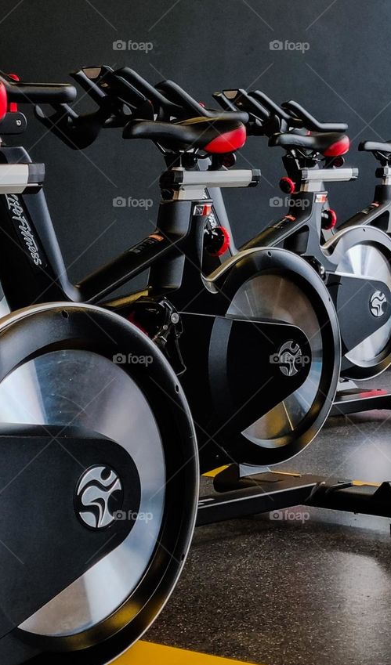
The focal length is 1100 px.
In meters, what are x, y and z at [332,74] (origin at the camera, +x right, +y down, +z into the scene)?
(0.81, -1.52, 6.46)

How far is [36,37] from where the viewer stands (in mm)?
5551

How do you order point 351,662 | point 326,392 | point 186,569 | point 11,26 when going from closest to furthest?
point 351,662, point 186,569, point 326,392, point 11,26

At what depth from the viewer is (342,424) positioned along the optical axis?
491 centimetres

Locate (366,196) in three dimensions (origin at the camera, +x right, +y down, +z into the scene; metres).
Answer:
(1.04, -0.83, 6.70)

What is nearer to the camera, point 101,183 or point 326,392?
point 326,392

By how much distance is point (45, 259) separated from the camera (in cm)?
253

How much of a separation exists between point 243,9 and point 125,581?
15.2ft

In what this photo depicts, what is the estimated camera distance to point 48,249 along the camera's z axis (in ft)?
8.32

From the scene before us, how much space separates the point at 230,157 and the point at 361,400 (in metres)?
1.72

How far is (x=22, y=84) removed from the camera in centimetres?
248

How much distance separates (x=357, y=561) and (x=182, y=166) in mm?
1202

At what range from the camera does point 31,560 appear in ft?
6.00

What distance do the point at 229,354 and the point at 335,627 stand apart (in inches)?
34.0

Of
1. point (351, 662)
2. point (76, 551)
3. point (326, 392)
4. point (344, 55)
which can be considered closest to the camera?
point (76, 551)

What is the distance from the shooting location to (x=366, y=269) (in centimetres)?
499

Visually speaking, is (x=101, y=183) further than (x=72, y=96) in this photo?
Yes

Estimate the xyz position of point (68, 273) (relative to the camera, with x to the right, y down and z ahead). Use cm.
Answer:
(-66, -30, 570)

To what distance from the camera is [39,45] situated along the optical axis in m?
5.57

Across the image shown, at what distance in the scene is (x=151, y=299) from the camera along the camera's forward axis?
293cm

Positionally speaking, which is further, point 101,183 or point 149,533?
point 101,183

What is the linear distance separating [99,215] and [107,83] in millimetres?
2633

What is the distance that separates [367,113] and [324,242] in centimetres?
216
